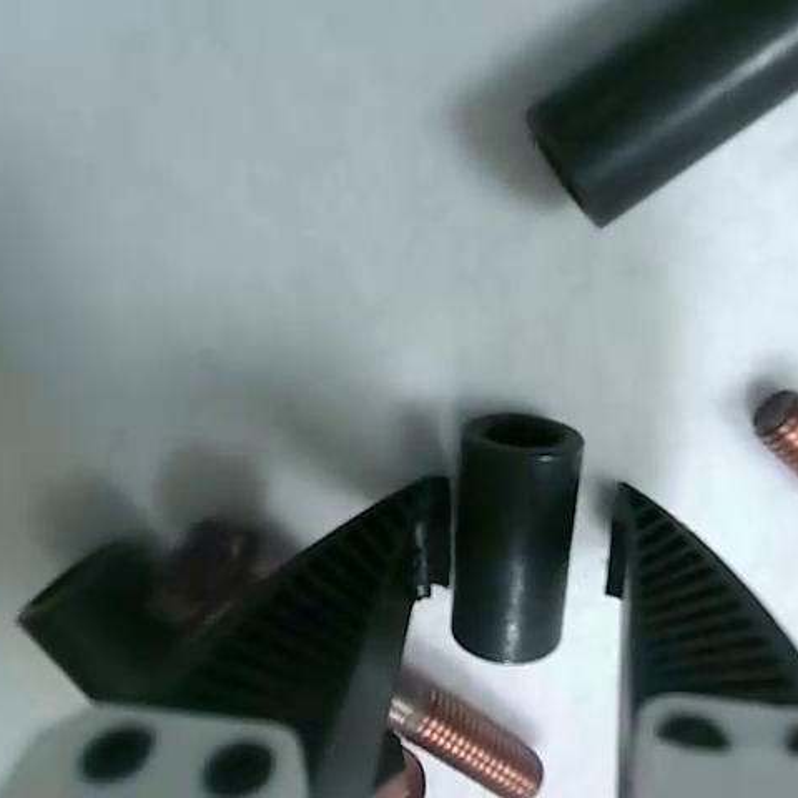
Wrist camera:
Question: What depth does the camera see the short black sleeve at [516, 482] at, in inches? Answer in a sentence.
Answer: Judging by eye, the short black sleeve at [516, 482] is 4 inches from the camera.

